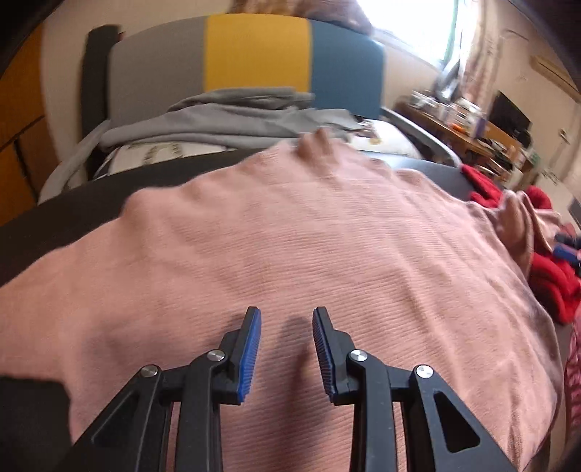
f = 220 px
Check whether the distance from the camera to the pink knit garment seen at column 291, row 236 exceeds 40 cm. Answer: No.
Work out how far the cluttered wooden desk seen at column 458, row 123 is from the camera's viewpoint. Measure in centimetres. Answer: 90.2 cm.
From the point at column 344, row 374, how far is the pink knit garment seen at column 291, row 236, in centimetres? Answer: 12.4 cm.
please estimate depth for the point at column 265, row 343
Measure in centimetres. Answer: 12.4 cm.
How much distance separates the camera from the point at column 145, row 334, in centimetres? Answer: 11.8 cm.
